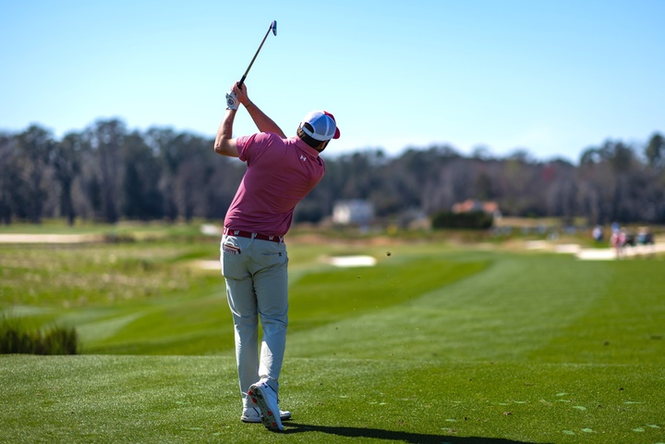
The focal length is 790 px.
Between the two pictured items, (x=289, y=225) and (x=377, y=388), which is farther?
(x=377, y=388)

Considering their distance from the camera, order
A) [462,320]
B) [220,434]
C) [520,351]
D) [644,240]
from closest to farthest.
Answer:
[220,434], [520,351], [462,320], [644,240]

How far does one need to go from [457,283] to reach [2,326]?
18.7m

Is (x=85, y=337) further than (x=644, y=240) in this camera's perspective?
No

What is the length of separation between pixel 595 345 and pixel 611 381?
6511 millimetres

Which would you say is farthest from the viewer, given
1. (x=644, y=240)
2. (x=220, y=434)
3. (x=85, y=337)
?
(x=644, y=240)

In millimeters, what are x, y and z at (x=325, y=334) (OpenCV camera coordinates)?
(-136, 2203, 15508)

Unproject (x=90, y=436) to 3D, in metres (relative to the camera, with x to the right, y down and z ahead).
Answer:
(-1.64, 1.45, 5.38)

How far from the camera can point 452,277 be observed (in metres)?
29.0

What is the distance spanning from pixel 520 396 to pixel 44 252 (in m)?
35.0

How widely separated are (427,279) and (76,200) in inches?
818

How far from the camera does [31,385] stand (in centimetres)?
696

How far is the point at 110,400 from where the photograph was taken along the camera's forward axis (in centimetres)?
650

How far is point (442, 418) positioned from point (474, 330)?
30.3 ft

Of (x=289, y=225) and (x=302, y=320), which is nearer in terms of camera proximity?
(x=289, y=225)

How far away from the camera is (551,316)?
1703 cm

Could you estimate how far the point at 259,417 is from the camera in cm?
596

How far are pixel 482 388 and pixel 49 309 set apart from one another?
76.5ft

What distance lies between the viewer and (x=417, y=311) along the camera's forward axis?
18328 millimetres

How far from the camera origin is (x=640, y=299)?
19.8 metres

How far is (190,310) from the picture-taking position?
23.1 metres

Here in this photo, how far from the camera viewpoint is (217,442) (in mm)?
5305

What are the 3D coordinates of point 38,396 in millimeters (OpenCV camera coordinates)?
(-2436, 1442, 6543)
